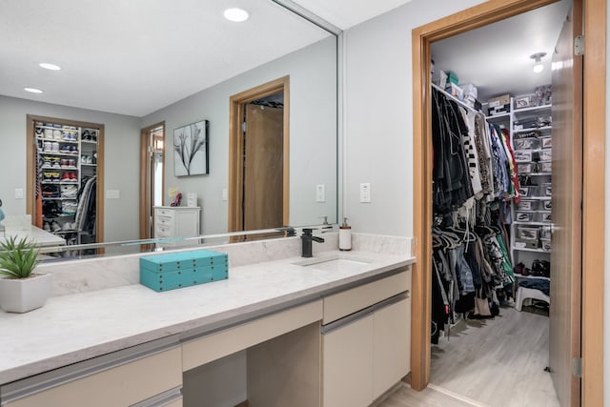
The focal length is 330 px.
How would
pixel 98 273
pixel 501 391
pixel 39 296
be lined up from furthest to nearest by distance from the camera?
pixel 501 391 → pixel 98 273 → pixel 39 296

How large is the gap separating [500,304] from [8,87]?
4219 millimetres

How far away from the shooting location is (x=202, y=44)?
1624 millimetres

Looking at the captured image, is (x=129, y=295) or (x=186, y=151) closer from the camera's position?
(x=129, y=295)

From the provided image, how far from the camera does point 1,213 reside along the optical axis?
1106mm

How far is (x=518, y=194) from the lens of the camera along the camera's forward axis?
12.2 feet

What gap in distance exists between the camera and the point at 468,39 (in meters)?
2.59

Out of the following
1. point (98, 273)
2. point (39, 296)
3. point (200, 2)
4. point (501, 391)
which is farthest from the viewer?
point (501, 391)

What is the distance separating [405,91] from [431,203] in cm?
69

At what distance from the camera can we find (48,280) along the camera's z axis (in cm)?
106

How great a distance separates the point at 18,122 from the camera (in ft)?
3.72

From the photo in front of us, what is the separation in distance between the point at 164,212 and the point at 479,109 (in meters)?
3.57

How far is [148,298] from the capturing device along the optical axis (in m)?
1.16

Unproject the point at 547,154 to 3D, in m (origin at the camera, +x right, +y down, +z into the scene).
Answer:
(2.67, -0.53, 3.68)

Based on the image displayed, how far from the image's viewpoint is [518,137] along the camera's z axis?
3846mm

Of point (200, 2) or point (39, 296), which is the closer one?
point (39, 296)

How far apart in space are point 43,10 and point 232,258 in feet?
3.97

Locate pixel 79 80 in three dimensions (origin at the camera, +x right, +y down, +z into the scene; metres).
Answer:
(-0.87, -0.47, 1.29)

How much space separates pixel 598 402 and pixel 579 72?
1448mm

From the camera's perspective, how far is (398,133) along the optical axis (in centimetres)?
206

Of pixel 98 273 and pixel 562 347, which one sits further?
pixel 562 347

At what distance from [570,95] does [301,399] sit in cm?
194

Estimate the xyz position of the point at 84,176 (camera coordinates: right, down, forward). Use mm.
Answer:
(-847, -102, 1285)
